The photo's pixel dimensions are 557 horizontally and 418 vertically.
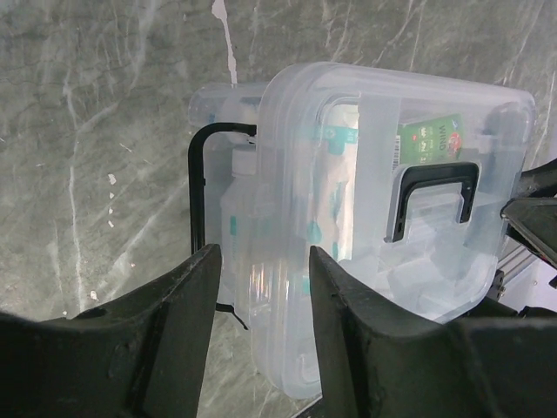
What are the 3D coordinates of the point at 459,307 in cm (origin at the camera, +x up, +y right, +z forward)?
(-7.3, 13.7, 25.5)

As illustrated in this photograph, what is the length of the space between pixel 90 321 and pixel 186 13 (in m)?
0.21

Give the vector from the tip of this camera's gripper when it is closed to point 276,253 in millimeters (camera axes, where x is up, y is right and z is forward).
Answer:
(1, -2, -5)

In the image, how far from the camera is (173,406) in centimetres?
8.5

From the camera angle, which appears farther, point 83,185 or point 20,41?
point 83,185

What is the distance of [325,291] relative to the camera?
10.2 centimetres

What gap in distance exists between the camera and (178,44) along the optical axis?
0.22m

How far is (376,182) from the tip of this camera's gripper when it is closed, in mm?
60

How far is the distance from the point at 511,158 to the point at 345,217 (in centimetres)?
15.8

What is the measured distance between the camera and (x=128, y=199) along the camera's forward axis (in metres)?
0.23

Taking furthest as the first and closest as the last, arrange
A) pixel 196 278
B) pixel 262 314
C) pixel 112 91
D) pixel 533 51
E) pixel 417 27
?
1. pixel 533 51
2. pixel 417 27
3. pixel 112 91
4. pixel 262 314
5. pixel 196 278

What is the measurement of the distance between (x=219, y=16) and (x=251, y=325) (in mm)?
201

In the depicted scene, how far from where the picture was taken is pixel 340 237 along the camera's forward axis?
0.546 feet

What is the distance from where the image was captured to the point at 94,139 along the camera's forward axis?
20.9 centimetres

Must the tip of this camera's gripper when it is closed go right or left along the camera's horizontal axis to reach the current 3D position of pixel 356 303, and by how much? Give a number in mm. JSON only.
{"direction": "right", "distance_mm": 18}

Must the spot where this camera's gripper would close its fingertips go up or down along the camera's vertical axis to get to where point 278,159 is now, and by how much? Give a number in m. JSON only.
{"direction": "up", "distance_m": 0.039}

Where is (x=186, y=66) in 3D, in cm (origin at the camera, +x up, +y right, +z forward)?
(9.7, -6.1, 22.7)

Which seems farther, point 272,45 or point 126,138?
point 272,45

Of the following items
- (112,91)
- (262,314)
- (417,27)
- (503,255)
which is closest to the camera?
(262,314)

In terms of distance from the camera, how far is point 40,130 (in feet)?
0.63

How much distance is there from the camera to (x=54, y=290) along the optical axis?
0.22 meters

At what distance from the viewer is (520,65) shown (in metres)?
0.47

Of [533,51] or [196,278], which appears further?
[533,51]

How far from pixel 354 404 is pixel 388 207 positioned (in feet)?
0.40

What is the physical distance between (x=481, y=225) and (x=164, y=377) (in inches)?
9.35

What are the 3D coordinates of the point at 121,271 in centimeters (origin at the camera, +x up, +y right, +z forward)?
(-4.2, -11.1, 24.0)

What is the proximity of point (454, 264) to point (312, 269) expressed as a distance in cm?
15.1
